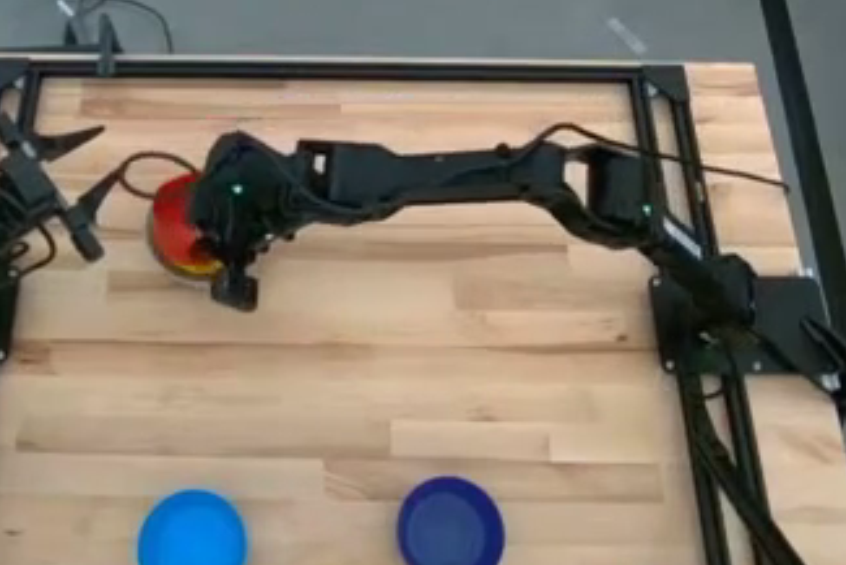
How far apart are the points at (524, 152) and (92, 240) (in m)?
0.44
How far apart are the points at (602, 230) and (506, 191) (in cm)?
9.1
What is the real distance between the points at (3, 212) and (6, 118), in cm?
9.8
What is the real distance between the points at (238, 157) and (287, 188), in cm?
5.8
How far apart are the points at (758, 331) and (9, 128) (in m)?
0.85
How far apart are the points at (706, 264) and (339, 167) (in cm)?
39.8
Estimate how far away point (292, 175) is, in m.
0.81
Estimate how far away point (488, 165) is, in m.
0.75
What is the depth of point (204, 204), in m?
0.86
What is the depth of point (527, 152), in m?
0.74
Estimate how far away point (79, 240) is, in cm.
85.7
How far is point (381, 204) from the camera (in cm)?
79.0
